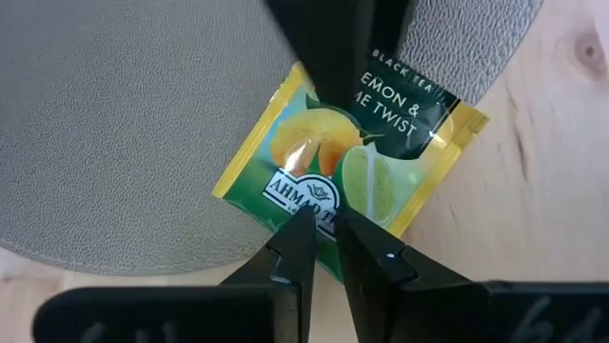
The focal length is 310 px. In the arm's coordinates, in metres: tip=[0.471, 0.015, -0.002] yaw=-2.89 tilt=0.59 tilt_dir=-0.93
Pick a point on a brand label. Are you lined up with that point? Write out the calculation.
Brand label: at (304, 194)
Spot straight below the gripper: (333, 223)
Gap right in the image: about -0.008 m
Gap up in the image: about 0.009 m
Image right, in the arm's axes = (cos(yaw), sin(yaw)) = (cos(-2.89), sin(-2.89)) = (-0.969, -0.249)
Image up, in the arm's axes = (-sin(yaw), cos(yaw)) = (0.249, -0.969)
Move = gap right * image right + gap up * image up = -0.008 * (-0.969, -0.249) + 0.009 * (0.249, -0.969) = (0.010, -0.007) m
New position = tip + move = (0.471, 0.015) + (0.010, -0.007) = (0.481, 0.008) m
Length of the move = sqrt(0.010^2 + (-0.007)^2) = 0.012 m
Lined up (within 0.02 m)? 0.012 < 0.02, so yes
